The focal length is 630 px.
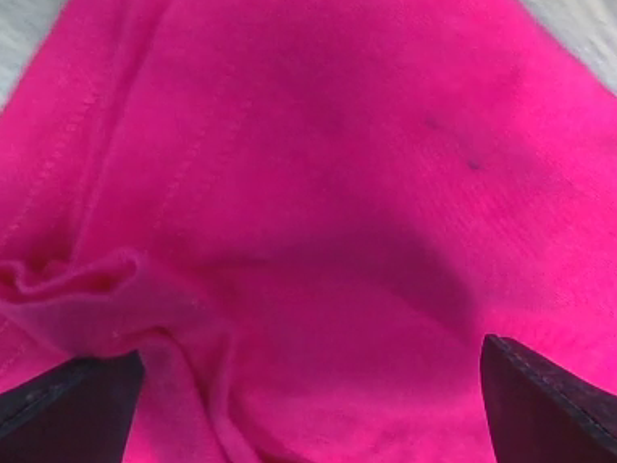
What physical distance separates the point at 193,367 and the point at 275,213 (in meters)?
0.043

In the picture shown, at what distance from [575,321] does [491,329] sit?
0.022 meters

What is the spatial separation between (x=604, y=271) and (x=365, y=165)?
2.64 inches

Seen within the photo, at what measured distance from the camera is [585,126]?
14.1 cm

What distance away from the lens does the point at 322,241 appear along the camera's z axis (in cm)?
14.4

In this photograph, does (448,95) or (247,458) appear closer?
(448,95)

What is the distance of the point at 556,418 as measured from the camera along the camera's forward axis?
9.7 centimetres

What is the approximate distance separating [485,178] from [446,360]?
4.7cm

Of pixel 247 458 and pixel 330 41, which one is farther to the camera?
pixel 247 458

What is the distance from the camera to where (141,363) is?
15.0 cm

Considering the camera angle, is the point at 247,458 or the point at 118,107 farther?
the point at 247,458

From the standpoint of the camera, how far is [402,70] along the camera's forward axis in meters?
0.134

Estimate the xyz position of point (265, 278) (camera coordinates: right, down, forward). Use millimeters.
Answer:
(-10, 11, 146)

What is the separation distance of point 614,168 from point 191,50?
9.8 cm

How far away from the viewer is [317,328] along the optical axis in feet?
0.493

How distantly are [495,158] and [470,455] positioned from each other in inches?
3.21

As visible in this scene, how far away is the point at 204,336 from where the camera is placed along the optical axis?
148mm

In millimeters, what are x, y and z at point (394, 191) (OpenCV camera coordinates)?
(19, -9, 142)

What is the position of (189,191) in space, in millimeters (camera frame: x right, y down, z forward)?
(-25, -8, 137)

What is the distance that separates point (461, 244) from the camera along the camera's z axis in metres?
0.148

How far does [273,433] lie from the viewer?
0.520ft
